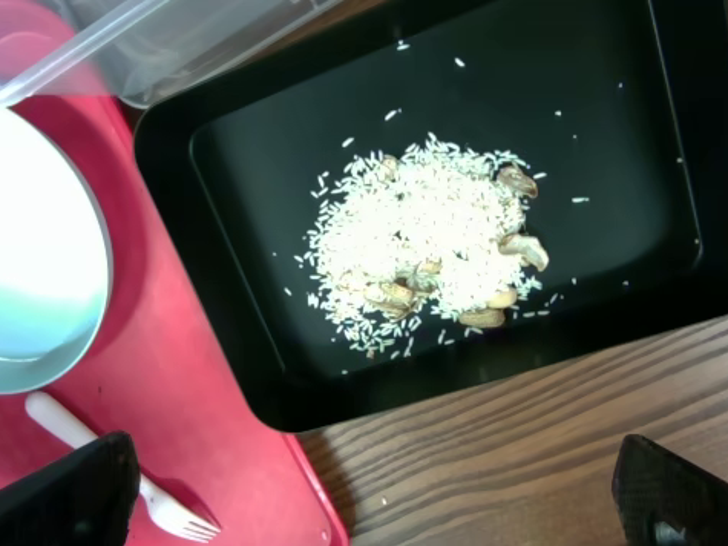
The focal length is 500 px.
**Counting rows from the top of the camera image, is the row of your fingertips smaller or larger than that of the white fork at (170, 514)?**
smaller

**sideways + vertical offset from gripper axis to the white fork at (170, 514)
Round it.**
left: 14cm and down: 22cm

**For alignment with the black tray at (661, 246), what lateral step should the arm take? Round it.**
right: 15cm

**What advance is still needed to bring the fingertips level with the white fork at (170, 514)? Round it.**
17cm

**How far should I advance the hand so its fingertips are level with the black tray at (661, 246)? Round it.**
18cm

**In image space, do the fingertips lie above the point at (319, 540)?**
yes

